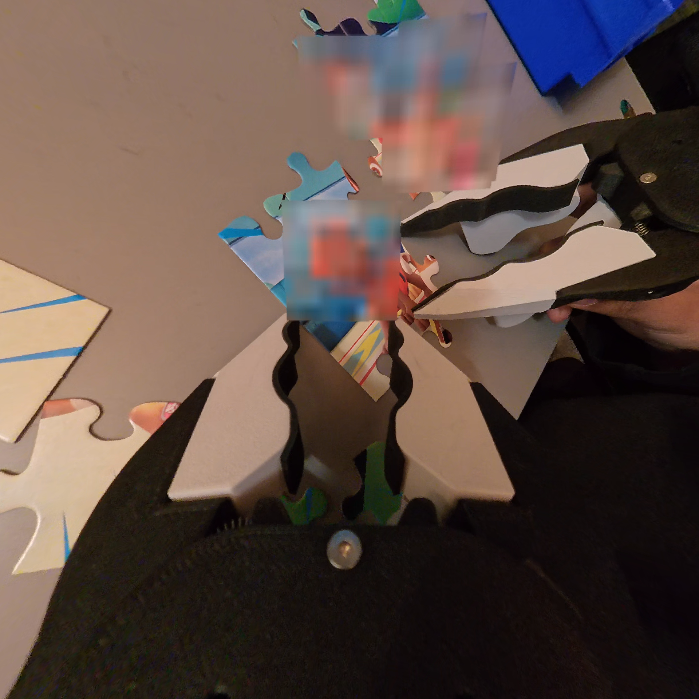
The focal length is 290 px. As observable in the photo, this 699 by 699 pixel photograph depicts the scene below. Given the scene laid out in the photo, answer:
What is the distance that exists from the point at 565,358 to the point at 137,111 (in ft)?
1.418

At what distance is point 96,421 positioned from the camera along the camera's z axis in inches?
4.55

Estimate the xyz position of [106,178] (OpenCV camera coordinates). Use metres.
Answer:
(-0.106, -0.075, 0.128)

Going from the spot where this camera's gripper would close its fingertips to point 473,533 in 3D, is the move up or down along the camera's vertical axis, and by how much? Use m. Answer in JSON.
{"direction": "down", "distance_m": 0.050}

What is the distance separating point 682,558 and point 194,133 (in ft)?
1.063

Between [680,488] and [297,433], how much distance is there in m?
0.224

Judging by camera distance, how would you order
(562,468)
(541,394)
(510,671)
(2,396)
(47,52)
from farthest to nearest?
(541,394) > (562,468) > (47,52) > (2,396) > (510,671)

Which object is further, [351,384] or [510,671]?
[351,384]

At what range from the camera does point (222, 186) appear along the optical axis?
148 mm

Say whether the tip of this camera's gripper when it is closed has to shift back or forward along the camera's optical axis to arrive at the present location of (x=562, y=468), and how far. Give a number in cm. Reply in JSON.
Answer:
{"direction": "forward", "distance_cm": 4.3}

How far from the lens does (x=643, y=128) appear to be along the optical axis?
0.465 feet

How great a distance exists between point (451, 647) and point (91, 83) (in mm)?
224

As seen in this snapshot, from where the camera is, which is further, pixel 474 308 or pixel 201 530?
pixel 474 308

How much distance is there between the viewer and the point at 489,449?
0.072m

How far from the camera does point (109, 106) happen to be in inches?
5.21

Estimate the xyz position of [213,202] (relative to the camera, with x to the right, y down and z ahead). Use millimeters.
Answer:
(-67, -73, 145)

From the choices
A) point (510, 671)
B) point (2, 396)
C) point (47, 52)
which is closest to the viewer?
point (510, 671)

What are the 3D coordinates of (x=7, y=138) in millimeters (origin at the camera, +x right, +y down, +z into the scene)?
(-135, -84, 116)

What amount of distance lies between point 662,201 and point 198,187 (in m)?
0.211

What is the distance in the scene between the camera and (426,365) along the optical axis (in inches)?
3.98

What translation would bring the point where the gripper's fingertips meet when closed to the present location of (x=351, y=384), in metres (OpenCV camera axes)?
(0.001, 0.033, 0.008)

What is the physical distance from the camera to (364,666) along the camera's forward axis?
39 mm

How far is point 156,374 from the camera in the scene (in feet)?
0.411

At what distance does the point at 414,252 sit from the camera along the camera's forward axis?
193 mm

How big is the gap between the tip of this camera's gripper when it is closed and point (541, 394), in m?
0.219

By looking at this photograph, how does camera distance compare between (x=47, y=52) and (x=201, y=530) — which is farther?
(x=47, y=52)

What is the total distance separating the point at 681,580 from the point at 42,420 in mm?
289
